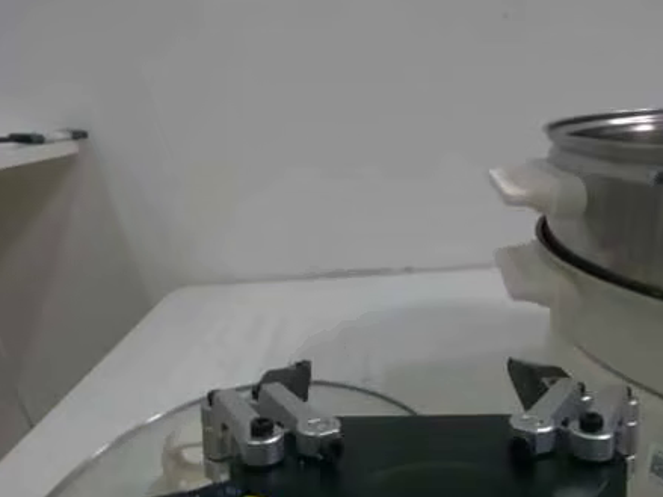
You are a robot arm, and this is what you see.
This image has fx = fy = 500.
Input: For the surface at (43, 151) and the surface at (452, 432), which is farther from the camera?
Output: The surface at (43, 151)
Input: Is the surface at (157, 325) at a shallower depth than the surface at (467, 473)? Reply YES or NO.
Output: NO
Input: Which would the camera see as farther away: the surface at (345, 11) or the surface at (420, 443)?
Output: The surface at (345, 11)
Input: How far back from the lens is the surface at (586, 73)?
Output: 58.9 centimetres
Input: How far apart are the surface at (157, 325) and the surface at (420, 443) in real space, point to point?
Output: 51.3 centimetres
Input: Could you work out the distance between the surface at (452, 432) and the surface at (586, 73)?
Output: 58.3 centimetres
